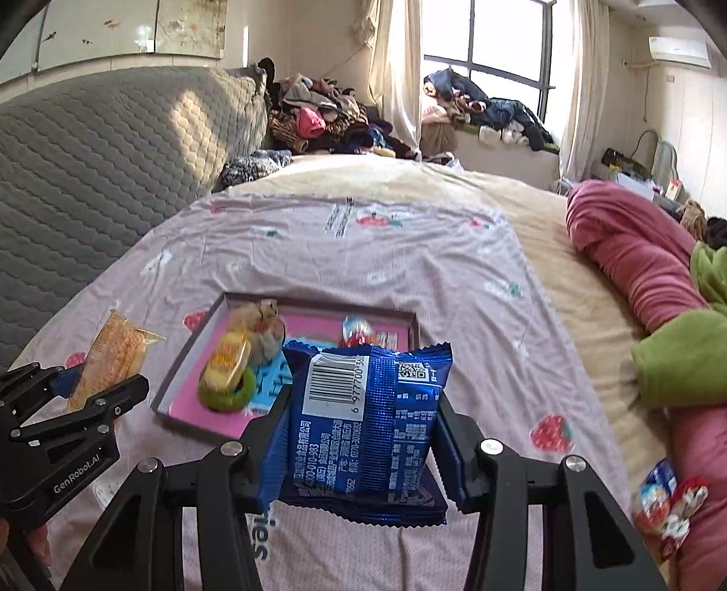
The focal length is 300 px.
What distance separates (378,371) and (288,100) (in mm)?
1989

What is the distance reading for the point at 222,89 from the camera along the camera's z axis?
40.39 inches

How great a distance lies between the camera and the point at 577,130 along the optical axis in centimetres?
181.8

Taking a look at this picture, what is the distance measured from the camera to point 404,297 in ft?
1.567

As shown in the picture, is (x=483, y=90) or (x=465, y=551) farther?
(x=483, y=90)

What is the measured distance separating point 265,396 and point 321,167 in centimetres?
119.4

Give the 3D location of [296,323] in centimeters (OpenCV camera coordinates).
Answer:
(-9.9, 4.1, 42.9)

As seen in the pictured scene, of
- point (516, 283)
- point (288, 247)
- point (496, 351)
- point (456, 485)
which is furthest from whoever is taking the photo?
point (288, 247)

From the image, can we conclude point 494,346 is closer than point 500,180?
Yes

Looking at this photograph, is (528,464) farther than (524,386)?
No

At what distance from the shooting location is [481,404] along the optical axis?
31.9 centimetres

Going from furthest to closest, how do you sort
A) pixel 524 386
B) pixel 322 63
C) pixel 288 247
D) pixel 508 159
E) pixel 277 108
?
pixel 508 159 > pixel 322 63 > pixel 277 108 > pixel 288 247 > pixel 524 386

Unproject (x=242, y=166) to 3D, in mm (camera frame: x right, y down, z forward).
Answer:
(-516, -562, 1115)

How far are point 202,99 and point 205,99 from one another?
31 millimetres

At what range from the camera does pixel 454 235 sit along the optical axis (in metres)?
0.676

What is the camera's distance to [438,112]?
6.987ft

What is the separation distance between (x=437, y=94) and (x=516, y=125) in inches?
30.32

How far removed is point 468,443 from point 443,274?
0.472 meters

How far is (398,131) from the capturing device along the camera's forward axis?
2.062m

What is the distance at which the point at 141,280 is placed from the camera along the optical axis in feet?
1.636

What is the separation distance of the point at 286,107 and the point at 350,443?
196.5 cm

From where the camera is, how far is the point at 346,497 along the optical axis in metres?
0.082

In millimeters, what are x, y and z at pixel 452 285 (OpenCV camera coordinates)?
(155, -18, 506)
